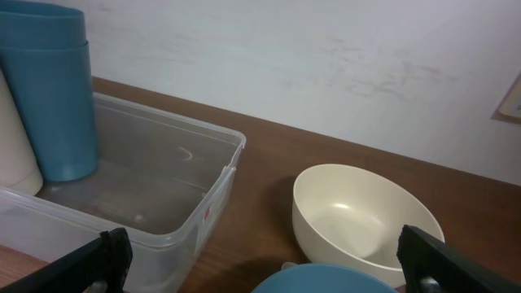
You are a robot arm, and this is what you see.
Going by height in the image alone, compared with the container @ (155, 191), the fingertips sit lower.
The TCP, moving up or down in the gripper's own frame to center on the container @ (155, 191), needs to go 13.4 cm down.
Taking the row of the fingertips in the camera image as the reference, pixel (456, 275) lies below it.
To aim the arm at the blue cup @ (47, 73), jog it 21.3 cm to the left and 2.8 cm up.
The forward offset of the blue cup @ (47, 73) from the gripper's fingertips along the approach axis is 19.6 cm.
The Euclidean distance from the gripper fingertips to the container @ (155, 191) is 29.8 cm.
